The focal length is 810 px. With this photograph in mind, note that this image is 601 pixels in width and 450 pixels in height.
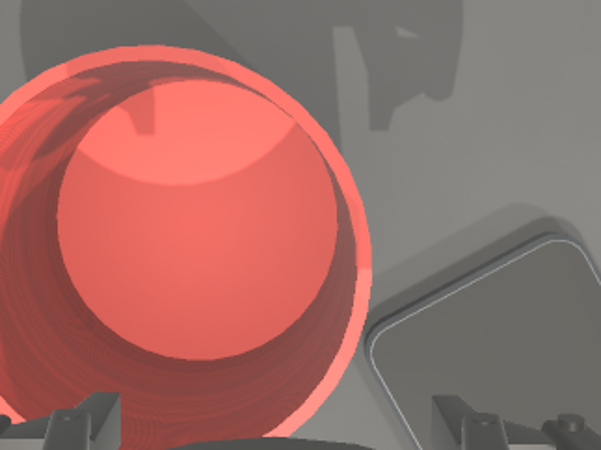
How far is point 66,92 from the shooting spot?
178 mm

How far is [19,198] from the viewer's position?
206 millimetres

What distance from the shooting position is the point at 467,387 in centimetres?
24.7

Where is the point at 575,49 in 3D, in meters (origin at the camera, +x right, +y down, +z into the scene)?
(0.082, -0.052, 0.243)

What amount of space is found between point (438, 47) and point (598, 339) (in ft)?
0.323

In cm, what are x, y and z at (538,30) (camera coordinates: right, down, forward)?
(7.1, -5.8, 24.2)

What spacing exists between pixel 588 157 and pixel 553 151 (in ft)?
0.035

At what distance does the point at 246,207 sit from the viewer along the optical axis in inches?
9.62

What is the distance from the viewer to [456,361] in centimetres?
24.6

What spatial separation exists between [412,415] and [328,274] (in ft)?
0.163

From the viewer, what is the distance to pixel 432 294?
0.808ft

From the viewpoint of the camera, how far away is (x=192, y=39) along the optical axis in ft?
0.794

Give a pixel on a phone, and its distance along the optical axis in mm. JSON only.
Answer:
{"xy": [590, 363], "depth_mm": 247}

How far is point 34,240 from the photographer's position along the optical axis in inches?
8.76

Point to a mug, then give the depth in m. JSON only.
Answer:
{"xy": [155, 250], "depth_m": 0.246}
